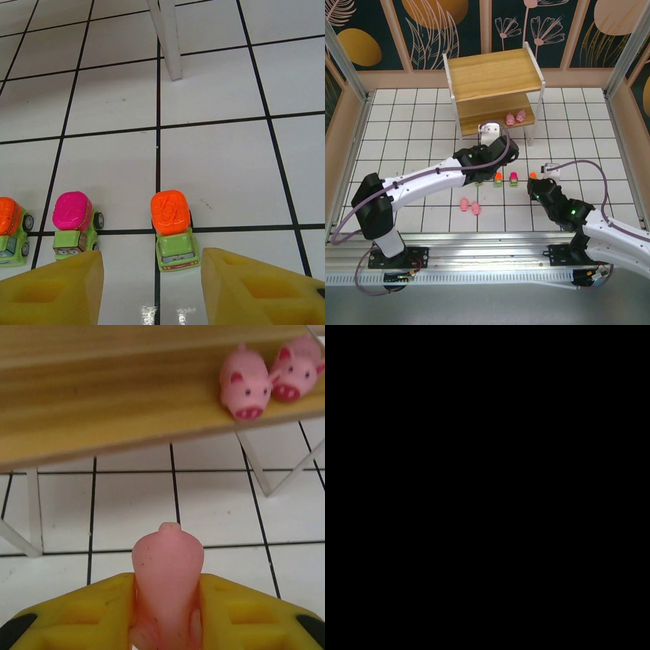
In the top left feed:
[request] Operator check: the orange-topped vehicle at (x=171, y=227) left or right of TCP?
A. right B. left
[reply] A
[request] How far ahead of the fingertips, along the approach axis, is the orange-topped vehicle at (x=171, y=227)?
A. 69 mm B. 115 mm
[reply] A
